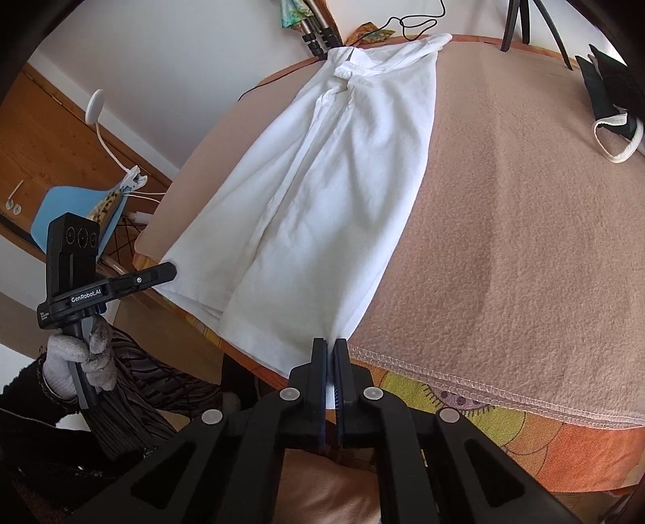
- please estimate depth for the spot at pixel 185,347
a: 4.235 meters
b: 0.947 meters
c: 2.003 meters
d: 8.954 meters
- b
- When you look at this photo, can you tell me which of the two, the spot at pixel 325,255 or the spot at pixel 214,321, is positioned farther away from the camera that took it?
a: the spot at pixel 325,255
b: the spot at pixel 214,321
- b
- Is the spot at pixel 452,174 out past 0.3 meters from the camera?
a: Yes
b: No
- b
